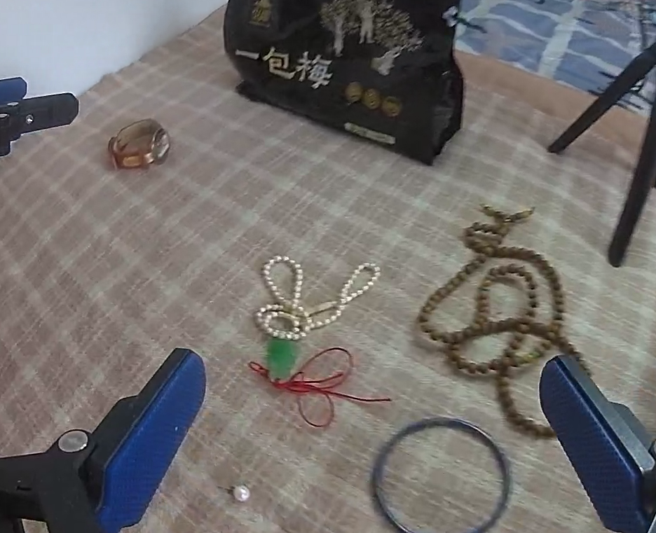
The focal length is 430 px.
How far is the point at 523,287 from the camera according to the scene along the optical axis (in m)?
0.265

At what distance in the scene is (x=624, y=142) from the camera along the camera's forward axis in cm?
35.9

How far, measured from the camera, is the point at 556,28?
0.587 m

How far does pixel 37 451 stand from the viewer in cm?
20.8

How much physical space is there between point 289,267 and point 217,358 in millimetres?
78

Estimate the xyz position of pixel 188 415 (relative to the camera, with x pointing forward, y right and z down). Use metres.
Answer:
(0.101, -0.036, 0.038)

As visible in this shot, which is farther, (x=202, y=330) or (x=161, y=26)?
(x=161, y=26)

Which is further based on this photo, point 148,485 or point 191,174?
point 191,174

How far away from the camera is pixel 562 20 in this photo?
618mm

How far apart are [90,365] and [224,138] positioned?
0.231 metres

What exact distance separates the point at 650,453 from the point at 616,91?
31.6 cm

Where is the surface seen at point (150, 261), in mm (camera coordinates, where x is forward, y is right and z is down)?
(292, -128, -2)

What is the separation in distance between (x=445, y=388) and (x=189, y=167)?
270mm

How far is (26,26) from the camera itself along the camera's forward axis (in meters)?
0.345

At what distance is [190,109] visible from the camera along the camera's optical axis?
409 mm

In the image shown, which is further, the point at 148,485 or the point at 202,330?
the point at 202,330

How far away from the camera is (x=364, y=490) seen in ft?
0.645
